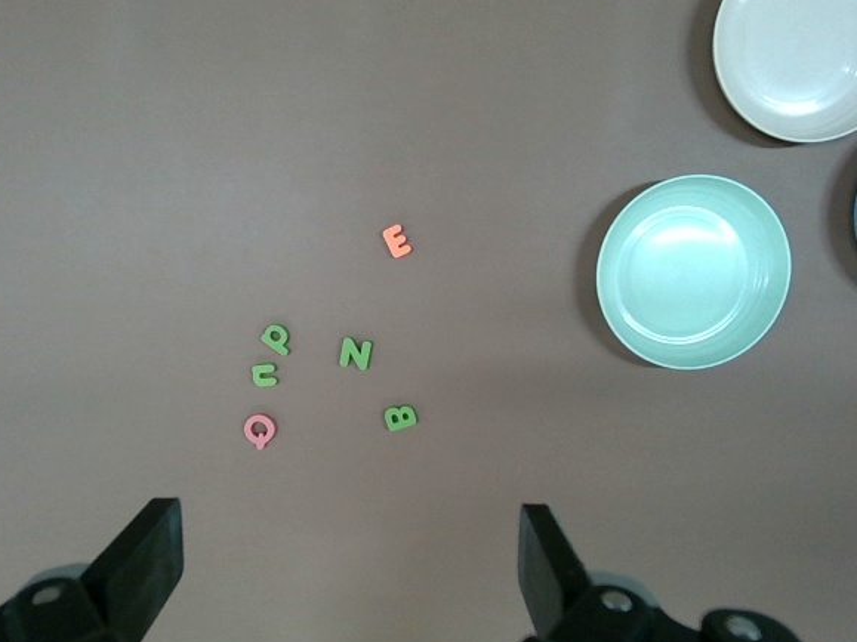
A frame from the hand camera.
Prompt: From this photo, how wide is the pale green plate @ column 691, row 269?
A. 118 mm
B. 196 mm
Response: B. 196 mm

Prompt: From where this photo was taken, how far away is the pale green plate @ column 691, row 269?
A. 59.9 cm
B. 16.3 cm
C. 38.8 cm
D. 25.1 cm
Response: A. 59.9 cm

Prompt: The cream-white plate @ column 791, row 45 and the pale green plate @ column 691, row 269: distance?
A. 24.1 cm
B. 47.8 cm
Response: A. 24.1 cm

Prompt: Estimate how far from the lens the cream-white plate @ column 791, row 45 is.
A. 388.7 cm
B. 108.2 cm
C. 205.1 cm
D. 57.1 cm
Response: D. 57.1 cm

